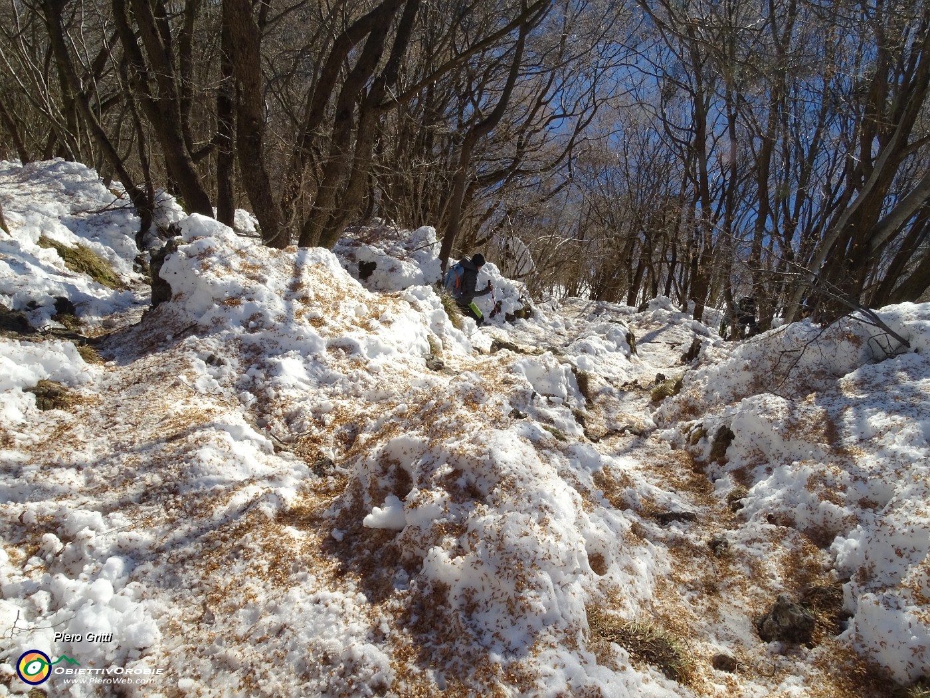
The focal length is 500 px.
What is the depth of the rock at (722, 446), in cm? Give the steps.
Edge pixels: (725, 424), (712, 461)
Real size ≈ 33.1 cm
Apparent size = √((725 - 712)² + (461 - 424)²) = 39 px
Distance from the camera = focal length · real size / apparent size = 500 · 33.1 / 39 = 424.4 cm
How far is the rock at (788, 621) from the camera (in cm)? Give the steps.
Edge pixels: (755, 620), (814, 620)
Real size ≈ 29.8 cm
Apparent size = 814 - 755 = 59 px
Distance from the camera = focal length · real size / apparent size = 500 · 29.8 / 59 = 252.5 cm
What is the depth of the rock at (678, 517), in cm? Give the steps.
Edge pixels: (657, 519), (695, 514)
Real size ≈ 27.0 cm
Apparent size = √((695 - 657)² + (519 - 514)²) = 38 px
Distance from the camera = focal length · real size / apparent size = 500 · 27.0 / 38 = 355.3 cm
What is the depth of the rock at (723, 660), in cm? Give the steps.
Edge pixels: (711, 662), (737, 662)
Real size ≈ 12.6 cm
Apparent size = 737 - 711 = 26 px
Distance from the camera = focal length · real size / apparent size = 500 · 12.6 / 26 = 242.3 cm
